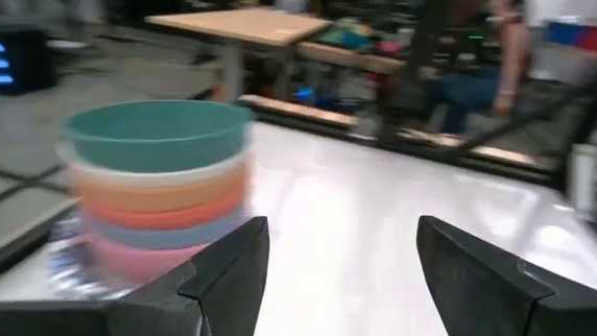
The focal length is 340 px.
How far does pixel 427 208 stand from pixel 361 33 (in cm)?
148.3

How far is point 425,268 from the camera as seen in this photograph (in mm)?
97

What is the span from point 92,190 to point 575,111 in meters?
0.763

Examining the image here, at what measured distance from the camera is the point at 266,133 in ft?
2.387

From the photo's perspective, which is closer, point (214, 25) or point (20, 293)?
point (20, 293)

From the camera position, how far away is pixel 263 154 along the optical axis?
636 mm

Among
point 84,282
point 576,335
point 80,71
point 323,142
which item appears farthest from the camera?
point 80,71

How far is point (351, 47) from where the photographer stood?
1801 mm

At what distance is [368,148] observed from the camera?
0.725 meters

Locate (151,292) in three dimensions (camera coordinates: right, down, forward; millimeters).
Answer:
(-27, 23, 62)

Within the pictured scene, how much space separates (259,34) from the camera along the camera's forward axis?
5.331 feet

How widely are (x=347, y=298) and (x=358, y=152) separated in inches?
15.09

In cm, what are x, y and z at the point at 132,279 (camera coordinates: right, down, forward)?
(-13.1, 8.8, 26.8)

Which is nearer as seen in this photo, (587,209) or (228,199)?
(228,199)

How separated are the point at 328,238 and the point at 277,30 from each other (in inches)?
61.33

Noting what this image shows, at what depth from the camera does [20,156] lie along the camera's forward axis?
193.0 centimetres

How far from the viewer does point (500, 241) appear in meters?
0.485

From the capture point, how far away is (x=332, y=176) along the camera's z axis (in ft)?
1.953

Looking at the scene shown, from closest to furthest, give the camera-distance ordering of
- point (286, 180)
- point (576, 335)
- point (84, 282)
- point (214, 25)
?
point (576, 335), point (84, 282), point (286, 180), point (214, 25)

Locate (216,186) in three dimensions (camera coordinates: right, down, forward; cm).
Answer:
(-6.0, 1.3, 25.0)

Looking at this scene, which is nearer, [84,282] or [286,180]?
[84,282]

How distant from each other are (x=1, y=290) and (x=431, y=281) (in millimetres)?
398

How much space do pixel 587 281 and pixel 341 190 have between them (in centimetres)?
35.6
